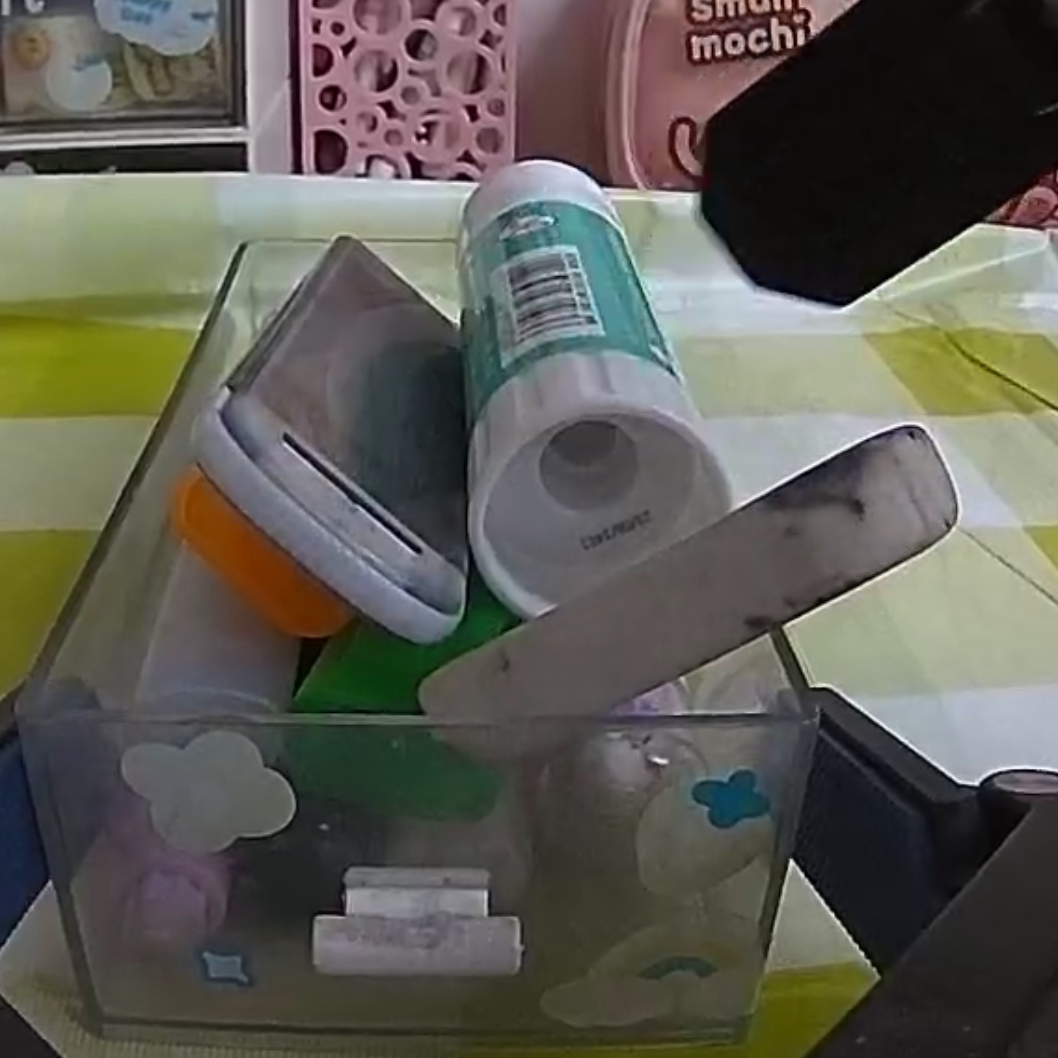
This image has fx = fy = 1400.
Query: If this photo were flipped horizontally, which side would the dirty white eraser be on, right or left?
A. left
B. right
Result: A. left
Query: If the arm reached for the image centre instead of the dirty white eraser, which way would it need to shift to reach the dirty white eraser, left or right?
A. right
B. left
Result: A. right
